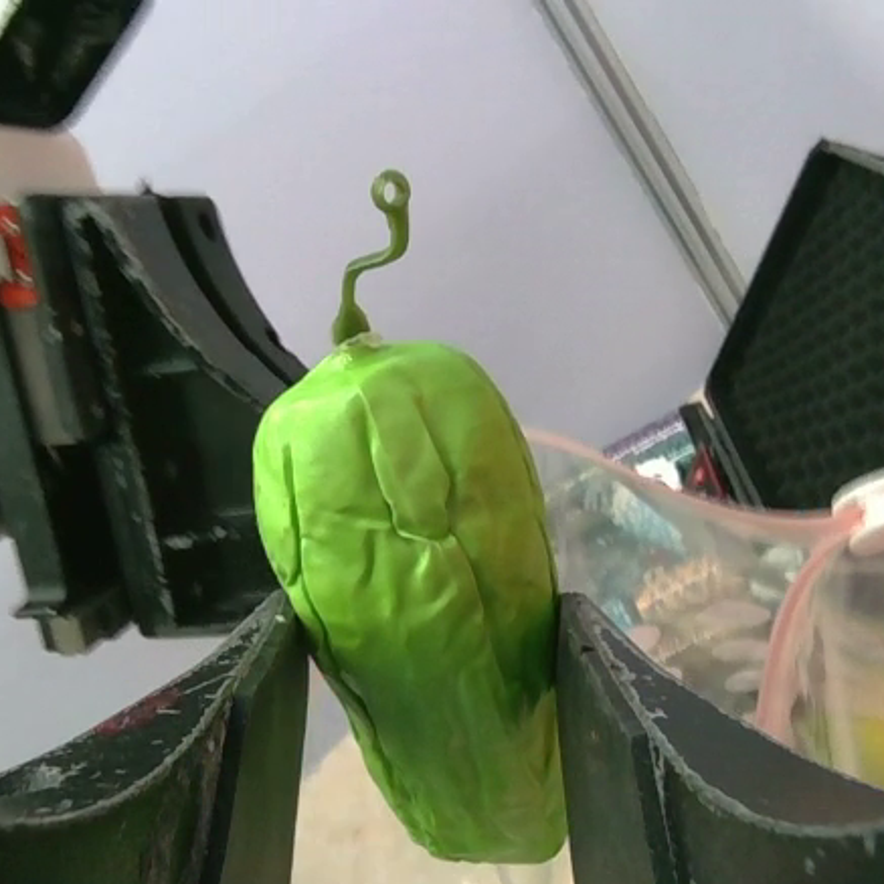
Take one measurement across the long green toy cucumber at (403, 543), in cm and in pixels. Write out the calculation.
Real size ~ 4.0 cm
Edges: (290, 595), (537, 483)
Size in pixels = sqrt((537 - 290)**2 + (595 - 483)**2) = 271 px
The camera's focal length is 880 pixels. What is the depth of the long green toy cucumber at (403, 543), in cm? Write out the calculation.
Depth = focal length * real size / size in pixels = 880 * 4.0 / 271 = 13.0 cm
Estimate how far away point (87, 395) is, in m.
0.18
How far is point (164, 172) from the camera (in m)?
0.70
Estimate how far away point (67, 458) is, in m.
0.19
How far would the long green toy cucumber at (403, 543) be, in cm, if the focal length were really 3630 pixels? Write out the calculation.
Depth = focal length * real size / size in pixels = 3630 * 4.0 / 271 = 53.6 cm
